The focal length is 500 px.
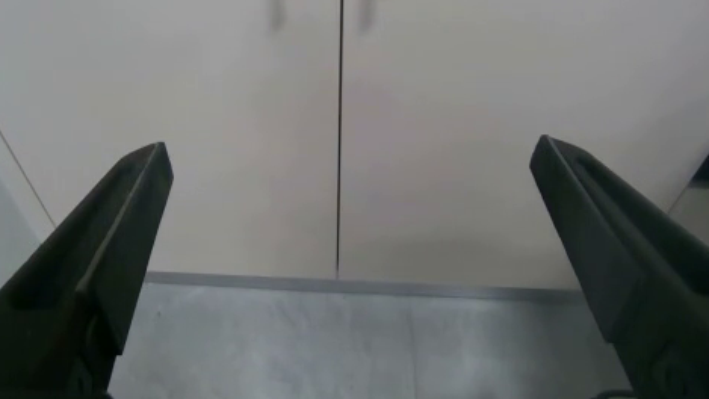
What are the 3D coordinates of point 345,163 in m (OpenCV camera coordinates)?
(-0.011, -0.040, 0.544)

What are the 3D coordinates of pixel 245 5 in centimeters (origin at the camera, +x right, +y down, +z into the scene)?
(-9.3, -16.6, 41.1)

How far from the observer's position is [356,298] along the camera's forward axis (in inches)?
31.72

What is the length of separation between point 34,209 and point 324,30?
0.43 meters

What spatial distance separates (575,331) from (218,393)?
543mm

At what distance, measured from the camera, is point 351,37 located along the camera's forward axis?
435 mm

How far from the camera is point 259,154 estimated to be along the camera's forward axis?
53.1 cm

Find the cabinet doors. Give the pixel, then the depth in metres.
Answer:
[330,67], 0.456 metres

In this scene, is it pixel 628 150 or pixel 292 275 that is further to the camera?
pixel 292 275

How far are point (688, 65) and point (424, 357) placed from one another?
0.50 meters

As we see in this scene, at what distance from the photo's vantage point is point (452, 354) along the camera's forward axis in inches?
29.81

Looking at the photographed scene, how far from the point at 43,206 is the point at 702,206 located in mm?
786

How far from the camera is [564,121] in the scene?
51.2 centimetres

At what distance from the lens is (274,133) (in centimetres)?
51.1

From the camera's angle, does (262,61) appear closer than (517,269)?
Yes

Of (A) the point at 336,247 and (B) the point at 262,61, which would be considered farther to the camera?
(A) the point at 336,247

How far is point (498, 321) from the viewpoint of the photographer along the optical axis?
79.8 cm

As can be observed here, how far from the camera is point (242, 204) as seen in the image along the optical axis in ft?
1.92
